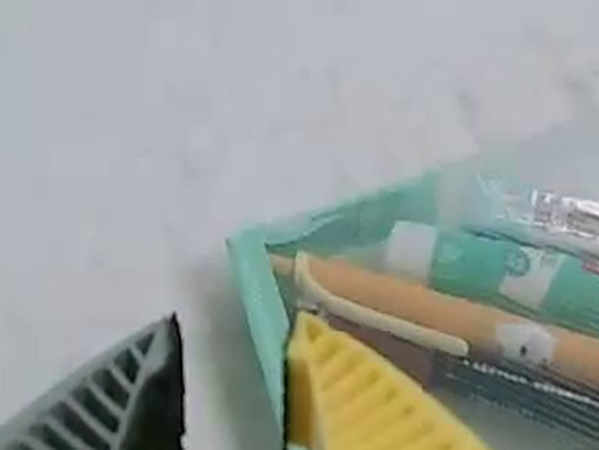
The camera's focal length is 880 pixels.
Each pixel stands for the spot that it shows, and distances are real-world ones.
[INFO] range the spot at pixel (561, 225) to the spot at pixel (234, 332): 9.1 cm
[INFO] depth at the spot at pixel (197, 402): 23.6 cm
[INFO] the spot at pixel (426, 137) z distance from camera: 27.1 cm
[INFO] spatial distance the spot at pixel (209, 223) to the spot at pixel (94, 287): 3.9 cm
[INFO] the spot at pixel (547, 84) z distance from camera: 27.4 cm
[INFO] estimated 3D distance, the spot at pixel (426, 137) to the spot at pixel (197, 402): 10.5 cm
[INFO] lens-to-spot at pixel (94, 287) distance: 26.0 cm
